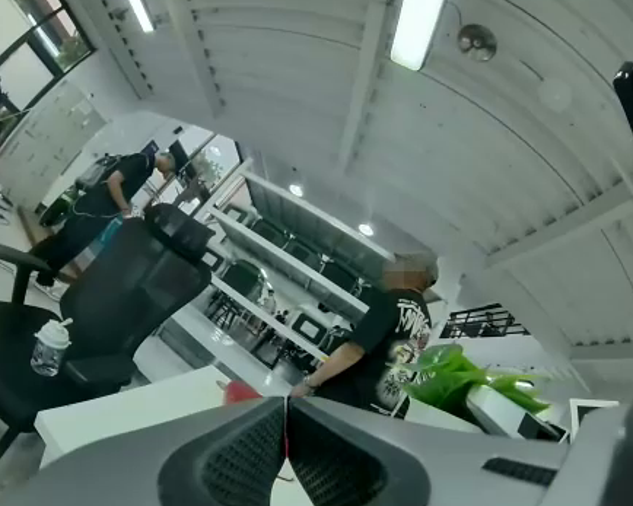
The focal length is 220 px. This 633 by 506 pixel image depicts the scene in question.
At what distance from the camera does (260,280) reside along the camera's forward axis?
1678 mm

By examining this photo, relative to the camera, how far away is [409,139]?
1981 mm

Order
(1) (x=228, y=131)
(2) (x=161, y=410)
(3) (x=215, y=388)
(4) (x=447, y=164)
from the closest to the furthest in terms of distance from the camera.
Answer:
(2) (x=161, y=410), (3) (x=215, y=388), (4) (x=447, y=164), (1) (x=228, y=131)

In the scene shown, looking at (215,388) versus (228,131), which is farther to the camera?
(228,131)

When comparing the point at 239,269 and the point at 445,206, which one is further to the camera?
the point at 445,206

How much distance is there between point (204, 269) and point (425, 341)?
1.034 metres

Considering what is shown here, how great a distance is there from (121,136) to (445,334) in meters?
8.950

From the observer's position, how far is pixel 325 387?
885 mm

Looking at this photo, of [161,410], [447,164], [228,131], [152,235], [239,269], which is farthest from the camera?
[228,131]

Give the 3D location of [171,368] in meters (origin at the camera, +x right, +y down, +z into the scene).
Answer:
(-1.261, 0.990, 1.508)

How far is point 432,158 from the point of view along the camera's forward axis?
1.996 metres

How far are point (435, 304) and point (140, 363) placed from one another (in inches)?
100.45

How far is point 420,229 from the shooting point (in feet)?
8.491

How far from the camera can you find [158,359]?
1.481 m

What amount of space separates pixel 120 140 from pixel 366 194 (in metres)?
4.343

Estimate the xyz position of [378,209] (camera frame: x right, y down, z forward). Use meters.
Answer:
(0.752, -0.536, 2.699)

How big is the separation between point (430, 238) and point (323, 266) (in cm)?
158.3

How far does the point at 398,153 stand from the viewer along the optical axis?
218.1 centimetres

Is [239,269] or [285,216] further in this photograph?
[285,216]

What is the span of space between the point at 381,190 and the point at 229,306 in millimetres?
3617

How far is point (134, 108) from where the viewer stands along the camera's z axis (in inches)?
116.99

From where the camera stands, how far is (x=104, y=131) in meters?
2.580

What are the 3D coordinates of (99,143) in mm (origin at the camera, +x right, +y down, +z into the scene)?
(-3544, -2058, 2592)
